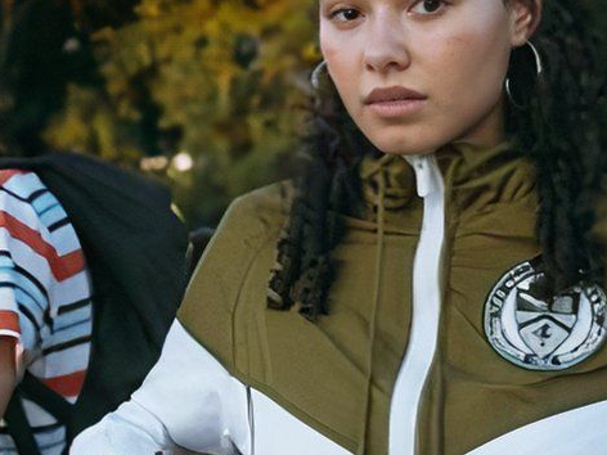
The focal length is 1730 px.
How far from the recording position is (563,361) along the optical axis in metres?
1.33

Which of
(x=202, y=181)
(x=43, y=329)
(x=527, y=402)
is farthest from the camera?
(x=202, y=181)

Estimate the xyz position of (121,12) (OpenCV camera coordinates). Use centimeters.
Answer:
(-64, -76, 605)

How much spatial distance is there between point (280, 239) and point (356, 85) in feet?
0.50

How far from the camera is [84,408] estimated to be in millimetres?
1984

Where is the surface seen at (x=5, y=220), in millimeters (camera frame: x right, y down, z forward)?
(-330, -8, 1900)

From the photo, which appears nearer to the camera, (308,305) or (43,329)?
(308,305)

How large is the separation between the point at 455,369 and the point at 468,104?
212mm

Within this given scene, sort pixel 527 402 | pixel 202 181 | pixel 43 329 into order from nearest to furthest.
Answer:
pixel 527 402, pixel 43 329, pixel 202 181

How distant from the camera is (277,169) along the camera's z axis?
1548 mm

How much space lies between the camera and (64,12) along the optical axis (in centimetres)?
609

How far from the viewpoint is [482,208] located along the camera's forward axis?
4.59 feet

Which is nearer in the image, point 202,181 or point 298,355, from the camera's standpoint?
point 298,355

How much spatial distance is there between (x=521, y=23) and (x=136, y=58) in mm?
4414

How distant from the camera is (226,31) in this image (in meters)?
5.66

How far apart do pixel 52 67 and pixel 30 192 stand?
4105mm

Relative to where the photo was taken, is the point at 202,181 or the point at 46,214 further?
the point at 202,181

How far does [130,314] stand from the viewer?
203cm

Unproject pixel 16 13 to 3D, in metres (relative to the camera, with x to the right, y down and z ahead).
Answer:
(-1.03, -0.77, 6.14)

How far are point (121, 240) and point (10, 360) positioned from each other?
247 millimetres

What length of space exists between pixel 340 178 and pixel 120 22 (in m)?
4.65

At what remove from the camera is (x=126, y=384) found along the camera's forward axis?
2.01 metres

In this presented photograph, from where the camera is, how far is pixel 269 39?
569 cm
